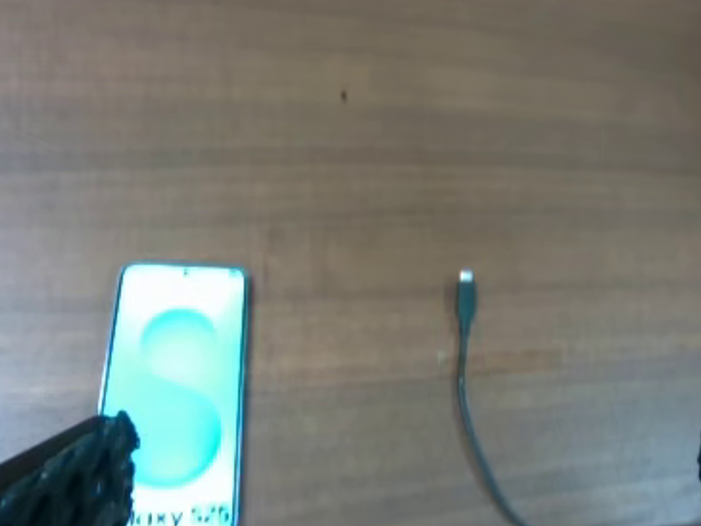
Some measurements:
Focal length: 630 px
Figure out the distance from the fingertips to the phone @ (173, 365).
276 mm
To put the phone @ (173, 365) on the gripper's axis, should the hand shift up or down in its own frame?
down
